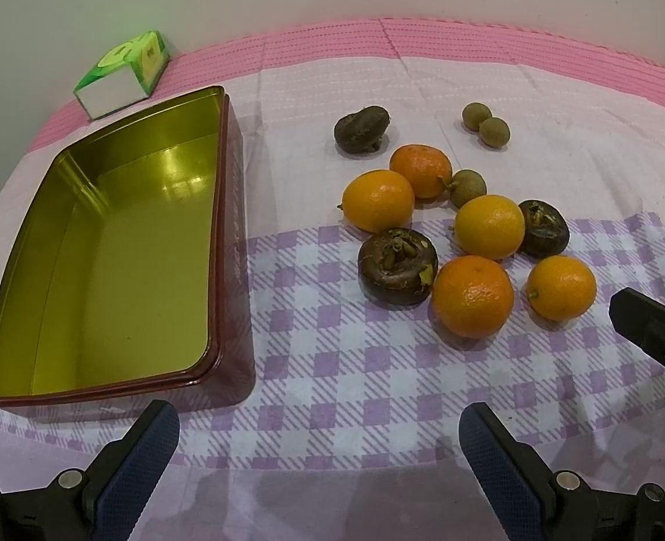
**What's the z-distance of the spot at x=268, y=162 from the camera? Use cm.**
26.0

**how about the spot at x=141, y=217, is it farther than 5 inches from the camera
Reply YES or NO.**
YES

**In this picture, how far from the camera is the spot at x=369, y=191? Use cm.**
19.1

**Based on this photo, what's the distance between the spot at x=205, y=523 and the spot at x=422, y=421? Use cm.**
11.7

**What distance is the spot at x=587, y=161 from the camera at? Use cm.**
23.7

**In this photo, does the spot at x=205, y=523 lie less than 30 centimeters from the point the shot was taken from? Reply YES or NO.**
YES

